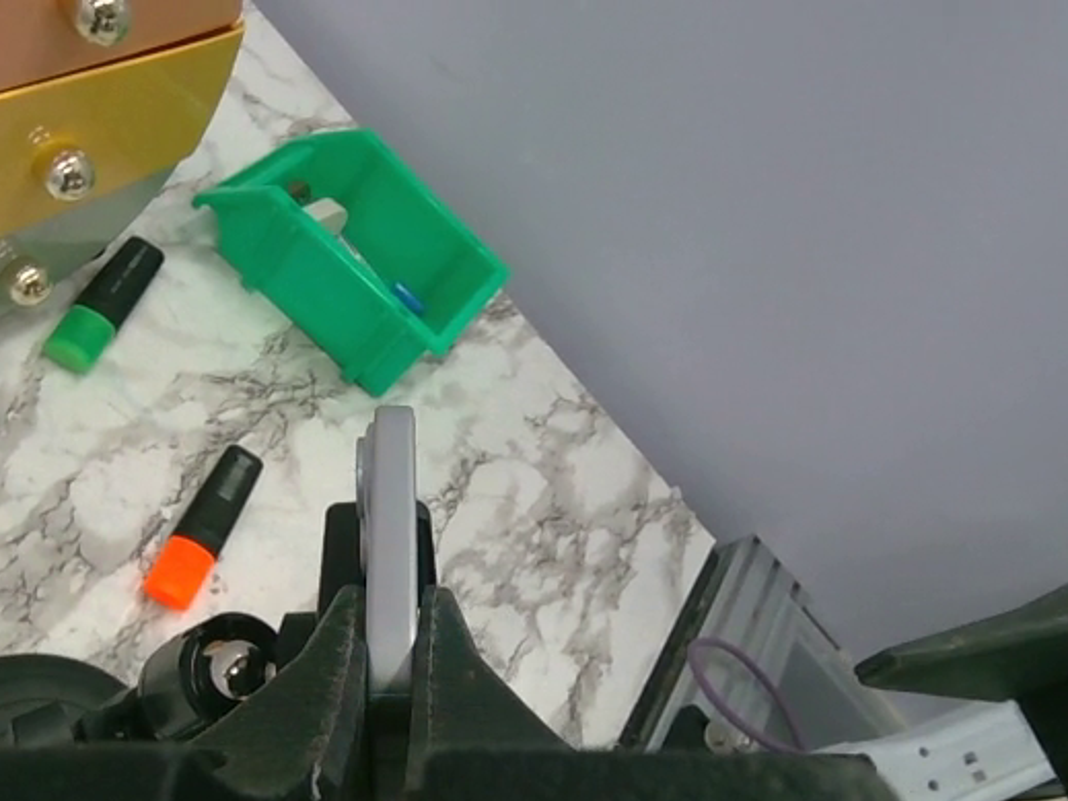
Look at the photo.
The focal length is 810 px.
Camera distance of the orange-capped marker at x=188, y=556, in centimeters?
42.1
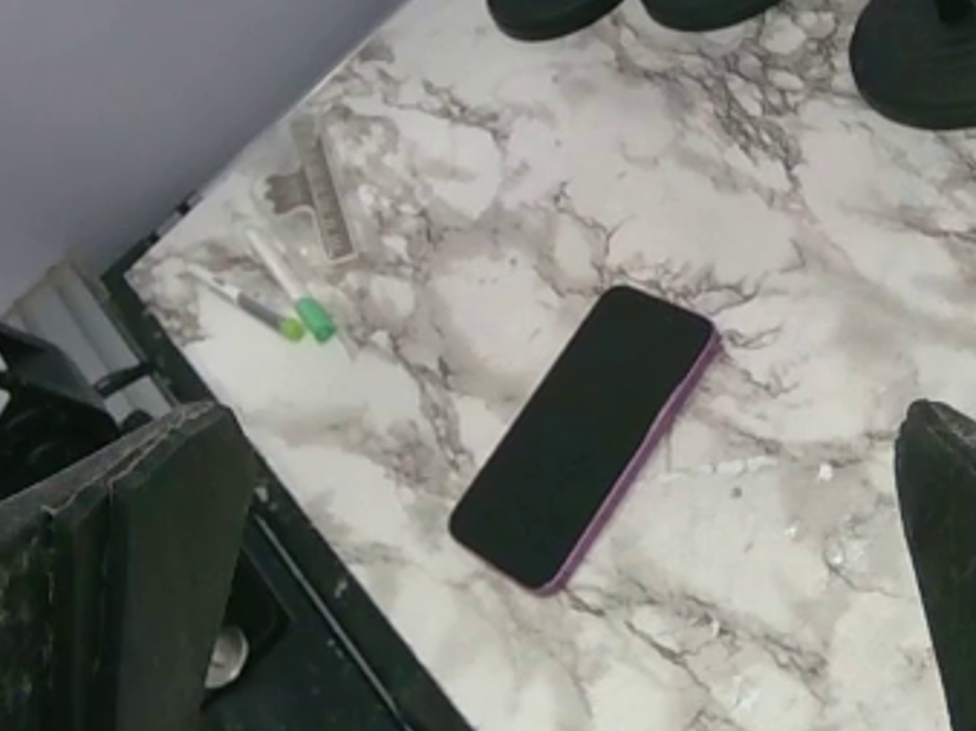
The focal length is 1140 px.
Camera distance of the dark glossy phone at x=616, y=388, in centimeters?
52.7
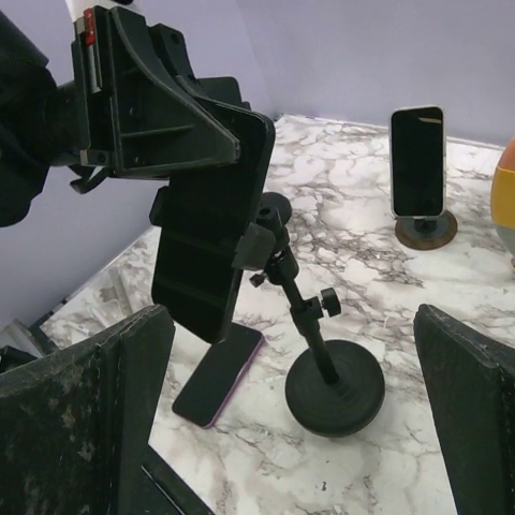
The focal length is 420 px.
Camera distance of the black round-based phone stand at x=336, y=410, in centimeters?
44.8
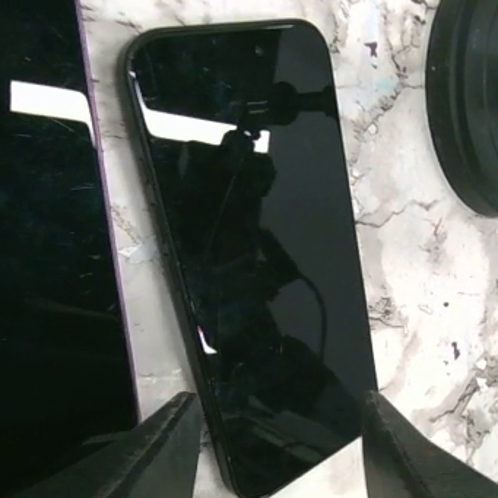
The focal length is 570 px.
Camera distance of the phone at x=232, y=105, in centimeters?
16.5
